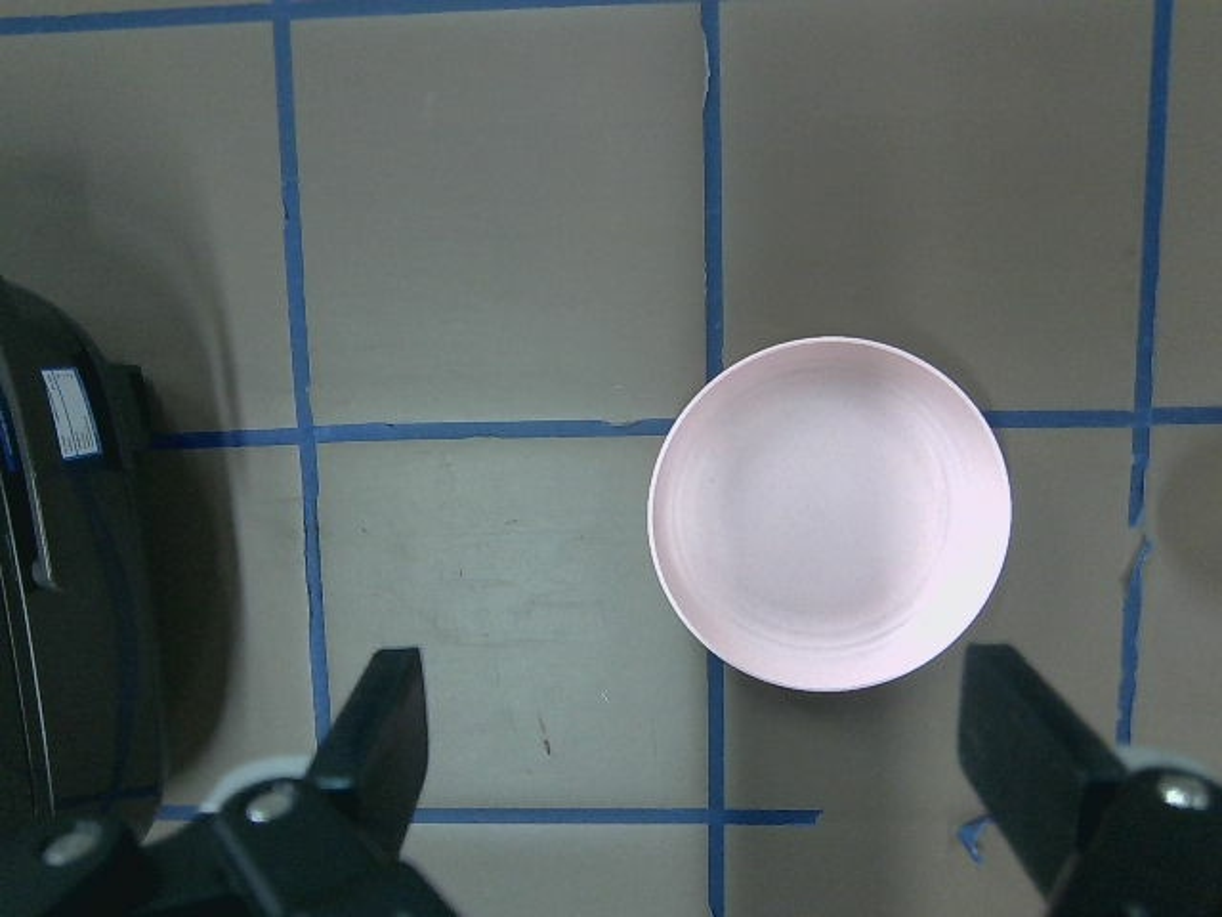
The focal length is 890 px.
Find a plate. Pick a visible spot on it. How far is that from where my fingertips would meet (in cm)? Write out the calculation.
Where the fingertips would meet: pixel (691, 672), depth ≈ 15.9 cm
Plate: pixel (829, 488), depth ≈ 51.1 cm
Ahead = object depth - fingertip depth = 51.1 - 15.9 = 35.2 cm
Right of the fingertips ≈ 10.4 cm
Down from the fingertips ≈ -2.0 cm
Total distance = sqrt(ahead^2 + right^2 + down^2) = sqrt(35.2^2 + 10.4^2 + (-2.0)^2) = 36.8 cm
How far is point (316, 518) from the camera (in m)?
0.532
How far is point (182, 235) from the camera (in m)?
0.516
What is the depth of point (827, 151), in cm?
49.4
